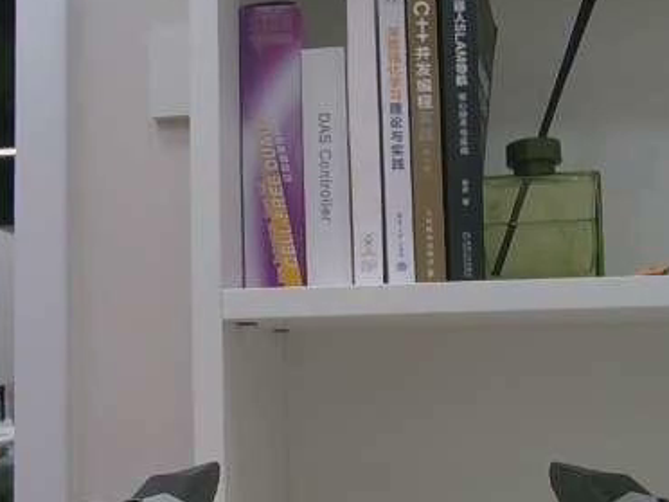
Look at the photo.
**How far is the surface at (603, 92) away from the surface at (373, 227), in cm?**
About 32.0 cm.

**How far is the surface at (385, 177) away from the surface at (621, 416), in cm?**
About 32.9 cm.

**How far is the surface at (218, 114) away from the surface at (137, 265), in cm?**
About 30.2 cm.

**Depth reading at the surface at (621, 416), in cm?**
About 61.8 cm.

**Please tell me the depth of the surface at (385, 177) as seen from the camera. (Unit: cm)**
About 47.5 cm.

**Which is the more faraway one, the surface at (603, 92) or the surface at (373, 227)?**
The surface at (603, 92).

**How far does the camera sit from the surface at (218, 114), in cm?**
About 43.4 cm.

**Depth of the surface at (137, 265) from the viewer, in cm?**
About 69.3 cm.

